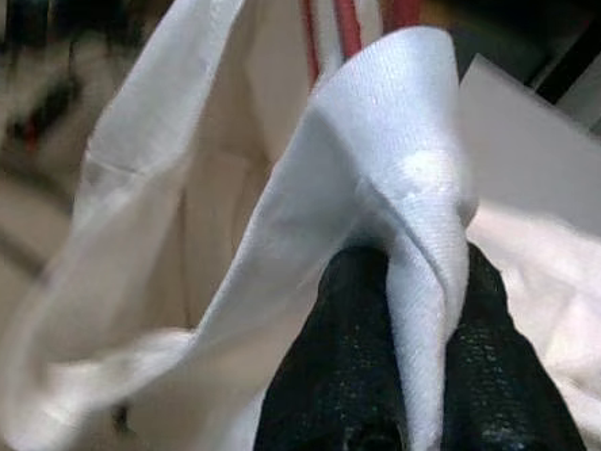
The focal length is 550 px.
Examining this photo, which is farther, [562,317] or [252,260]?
[562,317]

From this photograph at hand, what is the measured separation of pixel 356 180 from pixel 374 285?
1.5cm

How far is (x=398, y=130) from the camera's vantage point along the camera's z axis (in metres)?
0.068

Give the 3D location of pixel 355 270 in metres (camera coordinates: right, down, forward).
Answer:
(0.007, 0.006, 0.070)

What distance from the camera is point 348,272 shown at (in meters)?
0.070

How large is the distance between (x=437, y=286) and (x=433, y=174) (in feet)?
0.045

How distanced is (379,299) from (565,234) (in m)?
0.295

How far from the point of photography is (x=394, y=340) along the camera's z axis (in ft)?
0.211

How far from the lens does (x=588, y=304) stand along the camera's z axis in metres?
0.282

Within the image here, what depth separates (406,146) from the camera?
2.65 inches

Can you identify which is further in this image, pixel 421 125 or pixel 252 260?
pixel 252 260

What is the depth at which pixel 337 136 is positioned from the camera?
0.075 m

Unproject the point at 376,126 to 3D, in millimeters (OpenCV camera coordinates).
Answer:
(10, -13, 70)

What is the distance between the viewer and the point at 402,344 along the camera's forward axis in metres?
0.064

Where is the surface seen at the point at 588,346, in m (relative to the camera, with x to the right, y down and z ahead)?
(0.145, 0.061, 0.264)

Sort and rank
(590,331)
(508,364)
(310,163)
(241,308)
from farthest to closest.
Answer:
1. (590,331)
2. (241,308)
3. (310,163)
4. (508,364)

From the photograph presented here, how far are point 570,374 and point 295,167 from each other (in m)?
0.229

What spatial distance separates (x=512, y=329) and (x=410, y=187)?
2.1 cm

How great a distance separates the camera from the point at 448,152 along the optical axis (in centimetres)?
6.7

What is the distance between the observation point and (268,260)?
9.8 centimetres

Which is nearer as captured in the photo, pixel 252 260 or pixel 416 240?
pixel 416 240

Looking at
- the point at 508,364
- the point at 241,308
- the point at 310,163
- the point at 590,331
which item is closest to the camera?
the point at 508,364
